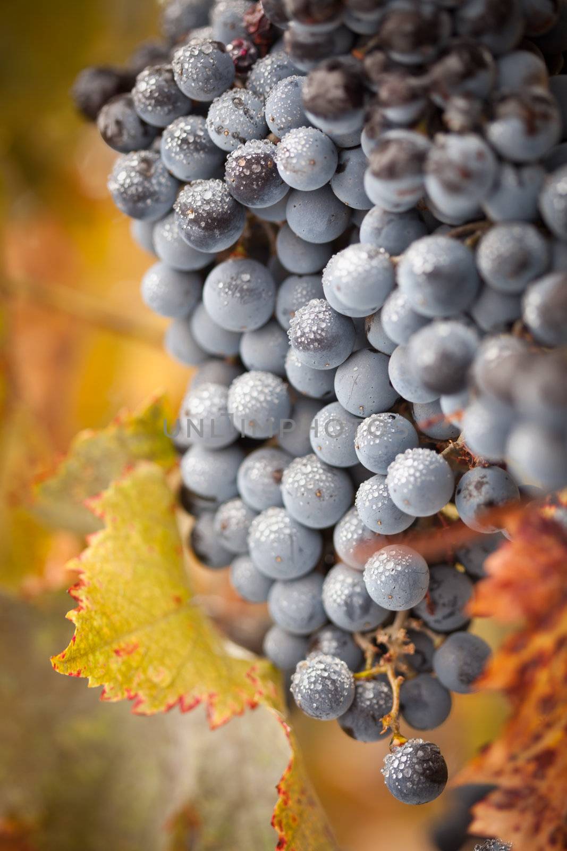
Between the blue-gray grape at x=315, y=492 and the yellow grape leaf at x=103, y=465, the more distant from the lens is the yellow grape leaf.
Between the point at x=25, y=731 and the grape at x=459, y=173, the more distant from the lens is the point at x=25, y=731.
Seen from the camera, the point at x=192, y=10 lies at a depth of 8.2 inches.
